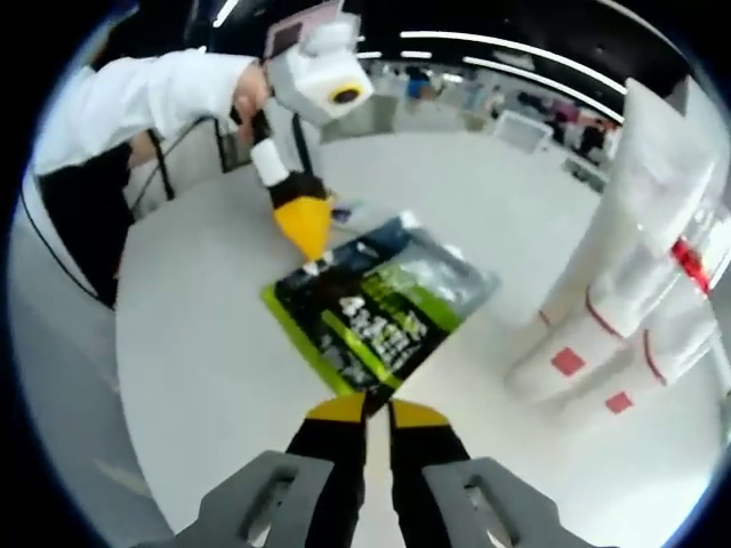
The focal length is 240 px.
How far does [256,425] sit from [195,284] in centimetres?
13.2

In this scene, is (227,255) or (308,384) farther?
(227,255)

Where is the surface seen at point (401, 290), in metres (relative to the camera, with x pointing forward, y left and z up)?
(0.174, -0.015, -0.004)

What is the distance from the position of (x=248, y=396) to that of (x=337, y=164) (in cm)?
35.2

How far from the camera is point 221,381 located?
0.115 metres

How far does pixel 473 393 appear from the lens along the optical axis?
5.00 inches

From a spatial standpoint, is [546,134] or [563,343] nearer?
[563,343]

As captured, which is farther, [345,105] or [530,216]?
[530,216]

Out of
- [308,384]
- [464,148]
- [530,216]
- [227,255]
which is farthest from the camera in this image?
[464,148]

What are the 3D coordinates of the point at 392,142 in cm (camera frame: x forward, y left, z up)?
(48.6, -2.7, 32.8)

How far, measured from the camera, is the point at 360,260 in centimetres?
19.1

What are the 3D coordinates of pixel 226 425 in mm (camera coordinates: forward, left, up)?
(98, 85, -78)

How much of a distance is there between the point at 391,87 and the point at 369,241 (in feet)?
10.081

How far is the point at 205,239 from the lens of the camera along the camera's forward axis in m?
0.206

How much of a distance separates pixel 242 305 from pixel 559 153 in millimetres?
2380

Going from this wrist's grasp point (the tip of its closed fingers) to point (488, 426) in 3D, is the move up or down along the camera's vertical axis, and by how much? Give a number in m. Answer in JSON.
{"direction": "down", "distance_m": 0.025}

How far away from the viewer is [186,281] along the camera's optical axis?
165 mm

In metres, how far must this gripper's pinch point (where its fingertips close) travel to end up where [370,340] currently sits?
0.033

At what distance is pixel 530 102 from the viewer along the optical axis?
226.0 centimetres

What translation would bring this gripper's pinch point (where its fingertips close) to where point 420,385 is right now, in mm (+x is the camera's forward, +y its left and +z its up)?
(2, -12, -2)

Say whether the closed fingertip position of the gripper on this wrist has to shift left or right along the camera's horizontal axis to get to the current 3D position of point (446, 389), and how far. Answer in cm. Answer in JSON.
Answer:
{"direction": "right", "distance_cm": 2.7}

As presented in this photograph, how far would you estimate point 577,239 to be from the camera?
27.9 centimetres

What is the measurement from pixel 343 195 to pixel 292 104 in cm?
14.3

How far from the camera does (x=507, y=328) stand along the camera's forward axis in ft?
0.527

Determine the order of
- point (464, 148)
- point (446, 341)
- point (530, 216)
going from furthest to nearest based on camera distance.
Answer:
point (464, 148) > point (530, 216) > point (446, 341)

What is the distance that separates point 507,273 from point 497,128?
1.543 meters

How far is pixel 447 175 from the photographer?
359 mm
